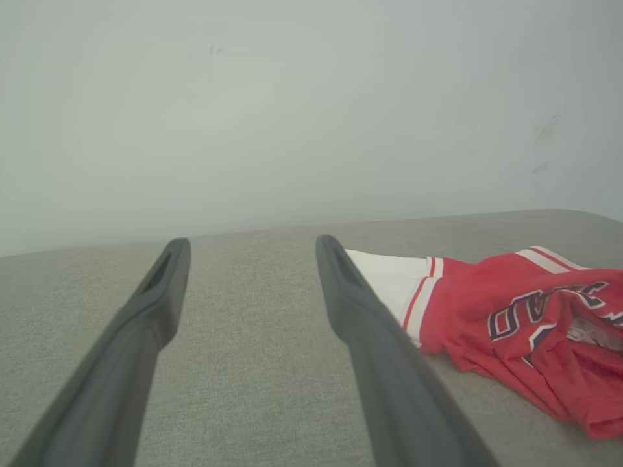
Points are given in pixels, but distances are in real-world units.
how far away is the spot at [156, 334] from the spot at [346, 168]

~60.4 centimeters.

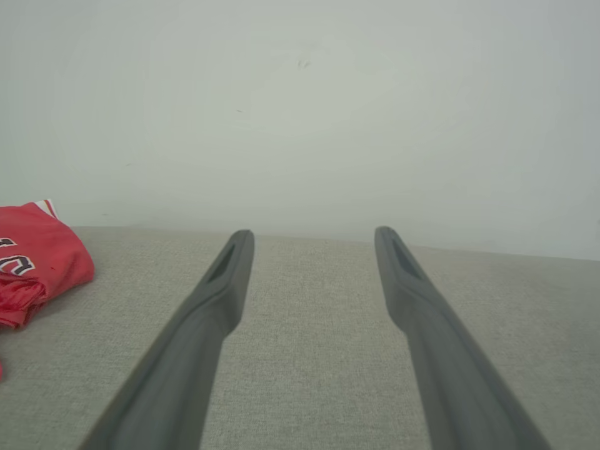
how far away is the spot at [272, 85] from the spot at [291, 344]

~43.2 centimeters.

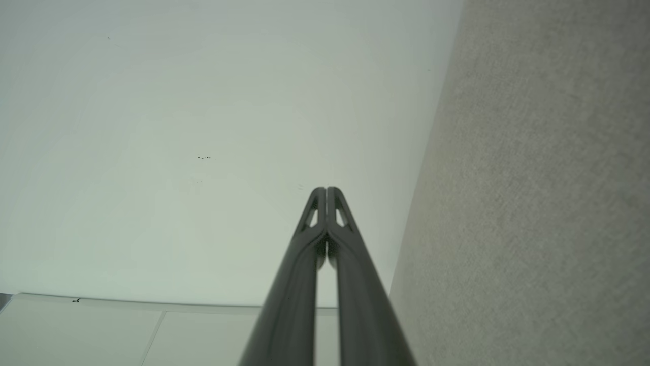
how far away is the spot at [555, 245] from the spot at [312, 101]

~48.5 centimeters.

